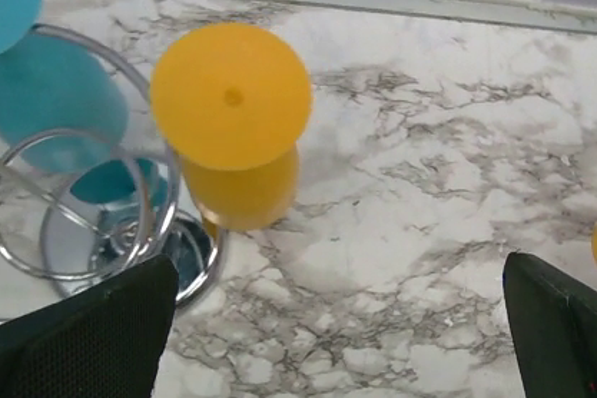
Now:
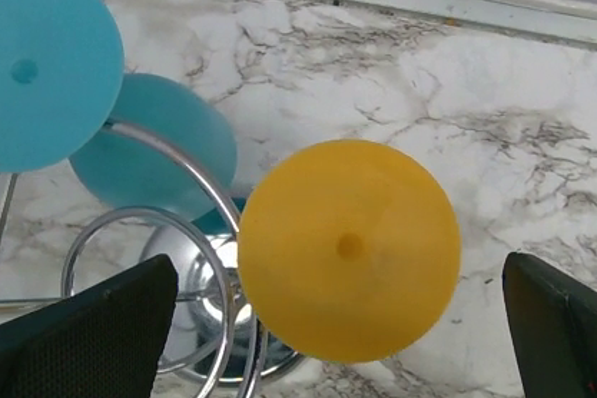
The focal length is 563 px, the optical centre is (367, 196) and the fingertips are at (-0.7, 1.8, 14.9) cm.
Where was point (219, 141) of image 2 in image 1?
[111, 110]
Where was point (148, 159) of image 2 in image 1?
[61, 92]
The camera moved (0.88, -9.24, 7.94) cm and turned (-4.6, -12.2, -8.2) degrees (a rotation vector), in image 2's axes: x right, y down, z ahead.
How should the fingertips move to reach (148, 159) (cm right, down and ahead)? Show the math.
In image 1: (61, 92)
Lens distortion: small
Corrected for the turn = (61, 92) rotated by (4.6, 12.2, 8.2) degrees = (217, 23)
Shift in y = 23 - 159 = -136 px
Pixels from centre = 23 - 196 = -173 px
Depth = (focal length × move down - pixels from centre × move ahead) / shift = (563 × (-9.24) - (-173) × 7.94) / (-136) = (-5202.12 - (-1373.62)) / (-136) = -3828.5 / (-136) = 28.2 cm
Right of the camera = (x - centre x) × depth / focal length = (148 - 367) × 28.2 / 563 = -11.0 cm
Down from the camera = (y - centre y) × depth / focal length = (159 - 196) × 28.2 / 563 = -1.9 cm
Offset = (right, down, depth) - fingertips = (-11.0, -1.9, 28.2) - (-0.7, 1.8, 14.9) = (-10.3, -3.7, 13.3) cm
Between the fingers? no
